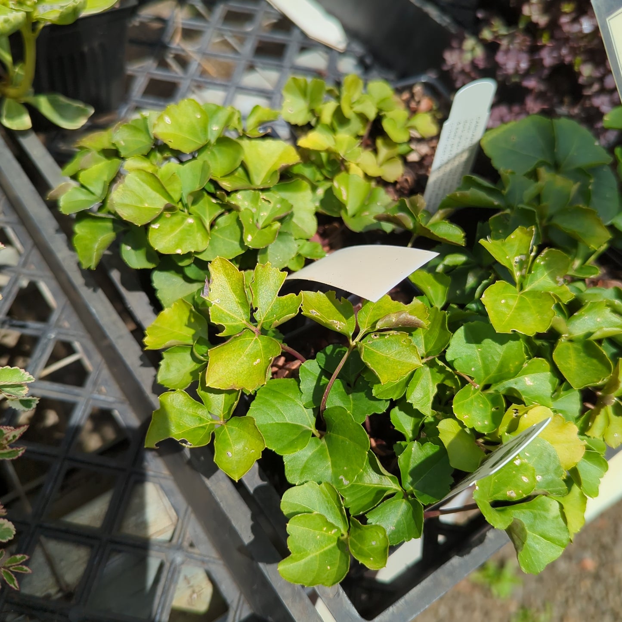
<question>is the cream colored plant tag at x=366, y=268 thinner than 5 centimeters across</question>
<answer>yes</answer>
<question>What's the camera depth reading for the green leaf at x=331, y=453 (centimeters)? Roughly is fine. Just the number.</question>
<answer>32</answer>
